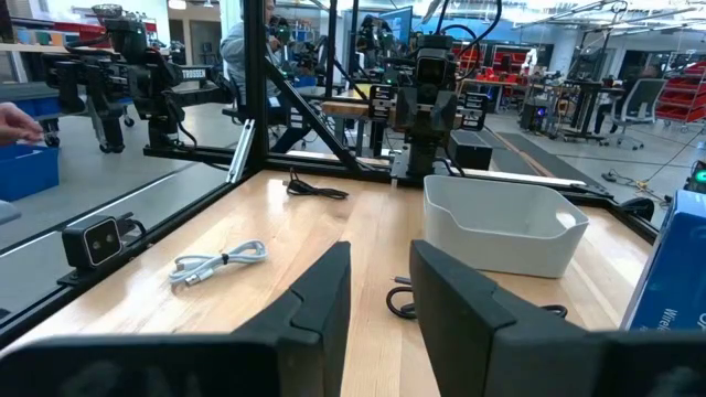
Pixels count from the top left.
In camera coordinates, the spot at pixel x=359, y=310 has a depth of 36 centimeters.
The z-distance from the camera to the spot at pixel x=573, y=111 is 472 centimeters.
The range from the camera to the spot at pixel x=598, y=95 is 457 centimeters.
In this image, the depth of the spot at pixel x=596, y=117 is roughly 469 centimeters.
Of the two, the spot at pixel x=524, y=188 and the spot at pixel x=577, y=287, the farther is the spot at pixel x=524, y=188.
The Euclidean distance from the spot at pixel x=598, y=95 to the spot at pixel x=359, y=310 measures 546 centimeters.
